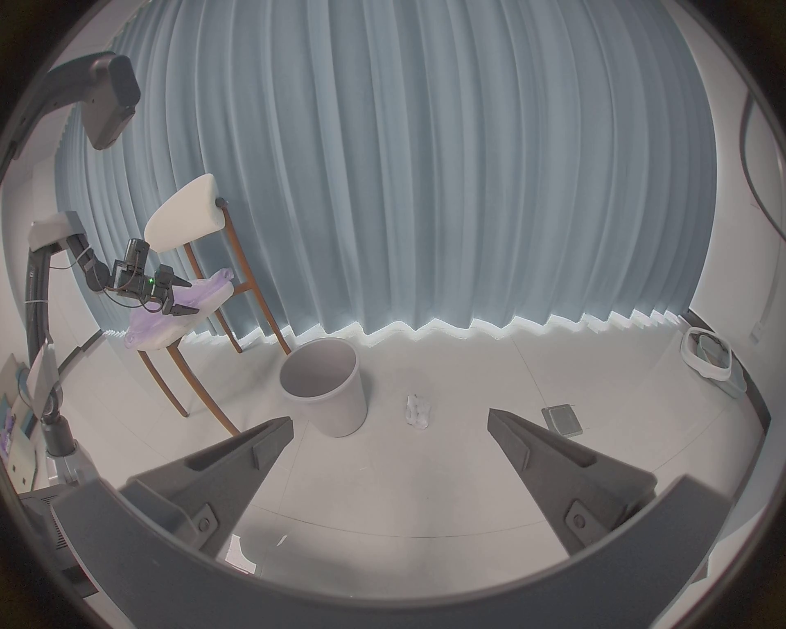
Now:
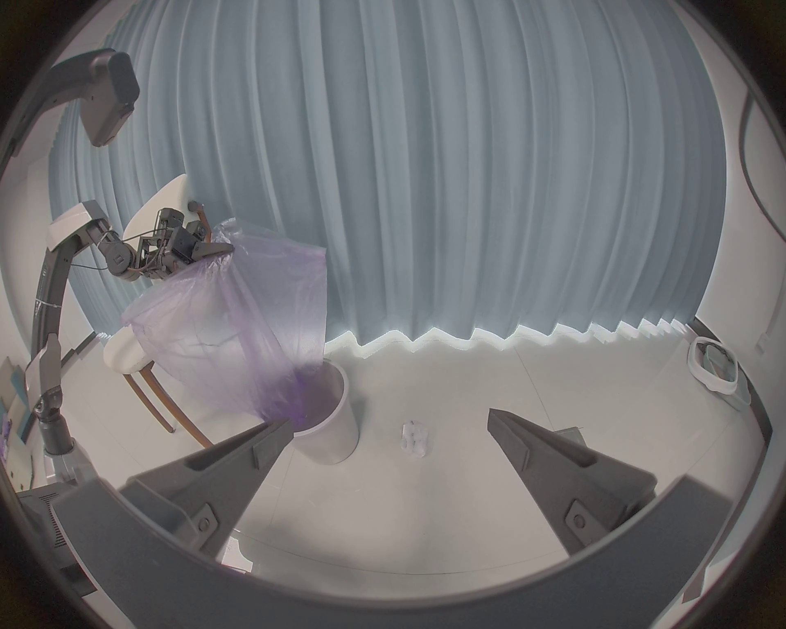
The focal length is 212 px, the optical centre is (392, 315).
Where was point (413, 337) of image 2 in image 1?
[415, 327]
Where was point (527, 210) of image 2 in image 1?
[518, 208]
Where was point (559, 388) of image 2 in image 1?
[553, 373]
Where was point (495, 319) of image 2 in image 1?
[491, 309]
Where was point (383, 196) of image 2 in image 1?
[389, 198]
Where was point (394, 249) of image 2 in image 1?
[399, 244]
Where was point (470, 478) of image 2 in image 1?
[469, 449]
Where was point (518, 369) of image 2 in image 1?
[513, 355]
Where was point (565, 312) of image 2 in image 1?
[558, 303]
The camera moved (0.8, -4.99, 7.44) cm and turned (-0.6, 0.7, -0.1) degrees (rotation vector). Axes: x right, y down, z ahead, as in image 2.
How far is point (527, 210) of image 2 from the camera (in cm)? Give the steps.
Match in image 1: (518, 208)
Lens distortion: too large to triangulate
Depth by eye ≈ 58.4 cm
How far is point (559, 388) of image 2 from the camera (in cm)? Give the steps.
Match in image 1: (553, 373)
Lens distortion: too large to triangulate
Depth by eye ≈ 62.6 cm
